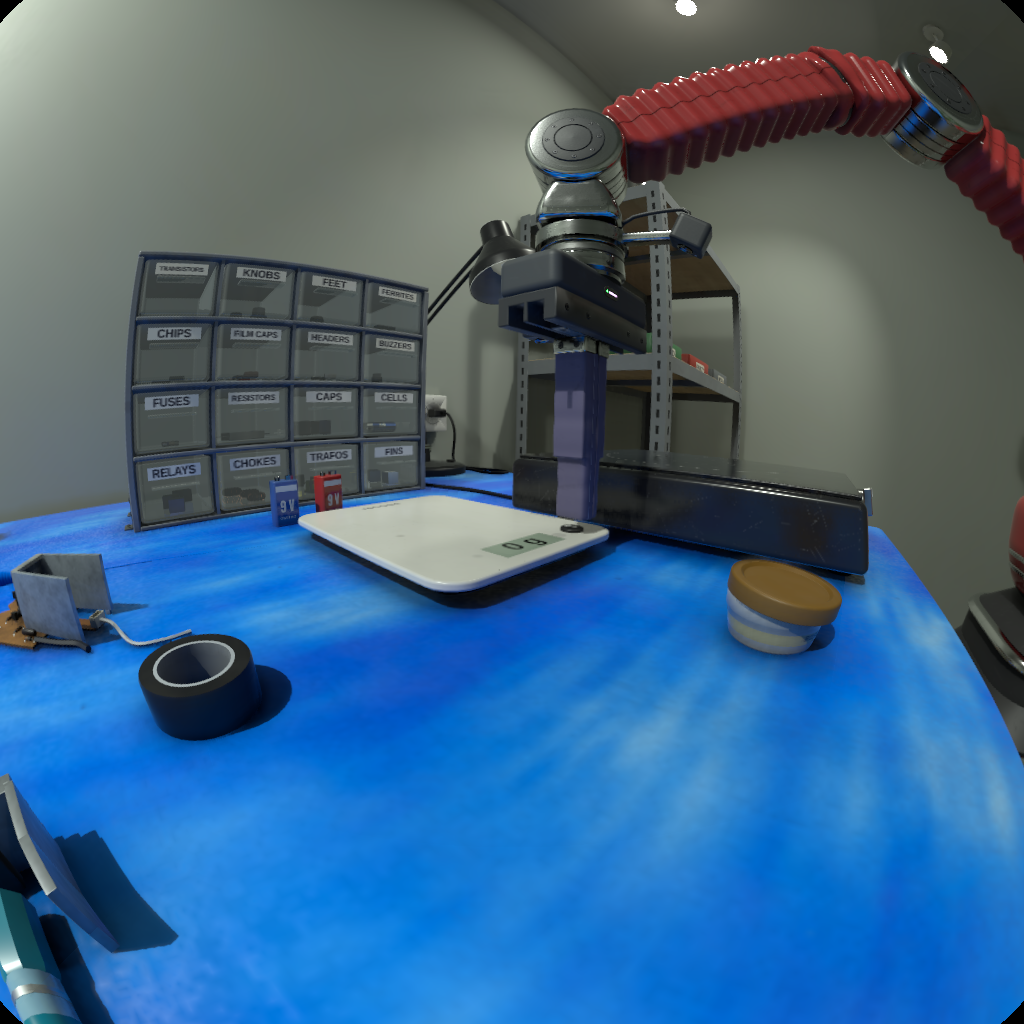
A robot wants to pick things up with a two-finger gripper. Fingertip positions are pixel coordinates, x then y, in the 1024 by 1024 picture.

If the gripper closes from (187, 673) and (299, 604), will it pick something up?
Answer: No

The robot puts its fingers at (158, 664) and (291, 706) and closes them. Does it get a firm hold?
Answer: Yes

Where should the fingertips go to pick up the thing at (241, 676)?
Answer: [[125, 716], [283, 671]]

